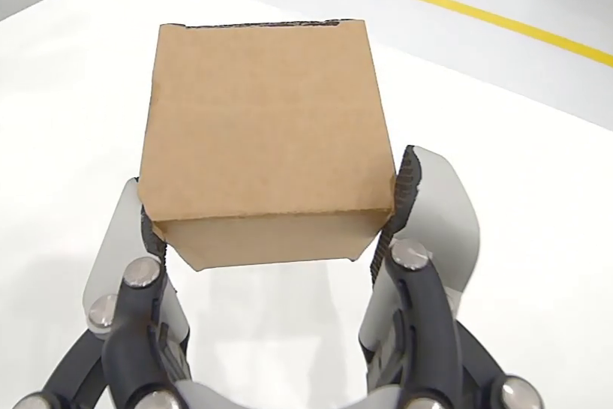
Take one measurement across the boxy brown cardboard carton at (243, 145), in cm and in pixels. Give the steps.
Physical size ≈ 8.3 cm
Opposite edges: (142, 148), (389, 143)
Size in pixels = √((389 − 142)² + (148 − 143)²) = 247 px
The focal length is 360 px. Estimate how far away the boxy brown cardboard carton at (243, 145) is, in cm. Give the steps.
Depth = focal length × physical size ÷ size in pixels = 360 × 8.3 ÷ 247 = 12.1 cm
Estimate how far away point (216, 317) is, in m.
0.26
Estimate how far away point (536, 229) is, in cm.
29.3
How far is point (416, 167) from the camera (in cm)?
11.0
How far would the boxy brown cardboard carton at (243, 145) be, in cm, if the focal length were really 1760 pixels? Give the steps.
Depth = focal length × physical size ÷ size in pixels = 1760 × 8.3 ÷ 247 = 59.1 cm
